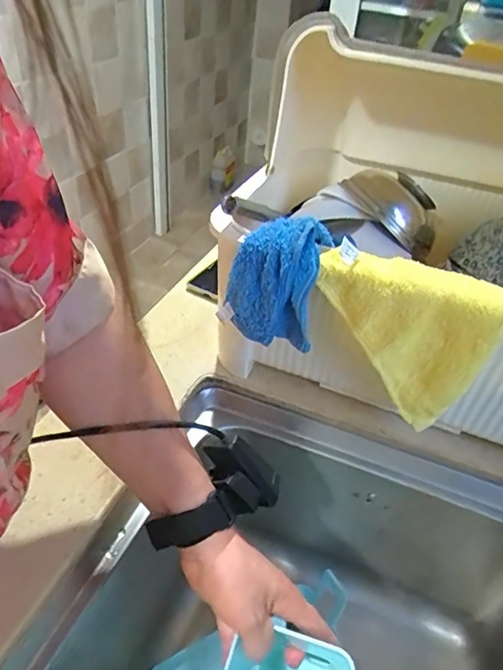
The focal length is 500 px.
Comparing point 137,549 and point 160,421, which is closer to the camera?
point 160,421

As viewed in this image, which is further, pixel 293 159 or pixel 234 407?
pixel 293 159

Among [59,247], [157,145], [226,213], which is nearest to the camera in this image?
[59,247]

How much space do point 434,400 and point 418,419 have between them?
3.0 centimetres

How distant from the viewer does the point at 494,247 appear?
51.6 centimetres

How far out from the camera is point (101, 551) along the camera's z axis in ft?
1.39

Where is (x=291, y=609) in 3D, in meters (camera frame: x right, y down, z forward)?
(0.030, 0.207, 0.376)

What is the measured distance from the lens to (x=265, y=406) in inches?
21.65

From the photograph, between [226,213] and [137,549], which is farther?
[137,549]

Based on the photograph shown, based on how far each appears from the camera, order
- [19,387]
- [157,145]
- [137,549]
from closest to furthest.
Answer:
[19,387], [137,549], [157,145]

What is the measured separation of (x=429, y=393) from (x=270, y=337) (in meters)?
0.15

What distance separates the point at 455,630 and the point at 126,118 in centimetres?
216.8

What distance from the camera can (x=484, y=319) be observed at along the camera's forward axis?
37.4 centimetres

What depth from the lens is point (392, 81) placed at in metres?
0.63

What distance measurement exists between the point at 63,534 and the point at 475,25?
1003mm

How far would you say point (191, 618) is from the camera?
0.55 metres

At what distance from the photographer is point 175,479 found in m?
0.36

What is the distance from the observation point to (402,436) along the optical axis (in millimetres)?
507

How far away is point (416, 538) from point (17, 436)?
1.443 ft

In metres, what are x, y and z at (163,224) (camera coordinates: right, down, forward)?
(-0.447, -0.564, 2.534)

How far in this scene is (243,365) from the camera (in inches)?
22.03

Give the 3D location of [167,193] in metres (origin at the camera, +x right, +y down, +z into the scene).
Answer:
(-0.429, -0.725, 2.547)

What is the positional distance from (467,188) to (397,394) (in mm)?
338
